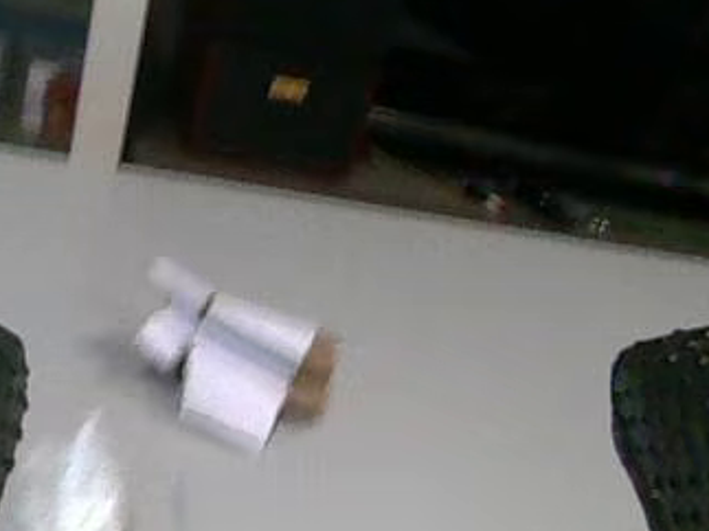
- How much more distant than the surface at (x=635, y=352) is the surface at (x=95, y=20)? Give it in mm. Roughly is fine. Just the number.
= 867
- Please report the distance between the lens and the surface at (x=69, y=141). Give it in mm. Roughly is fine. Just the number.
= 1037
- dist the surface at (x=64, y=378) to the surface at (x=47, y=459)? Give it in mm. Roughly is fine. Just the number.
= 61
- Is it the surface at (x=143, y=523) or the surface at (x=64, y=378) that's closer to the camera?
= surface at (x=143, y=523)
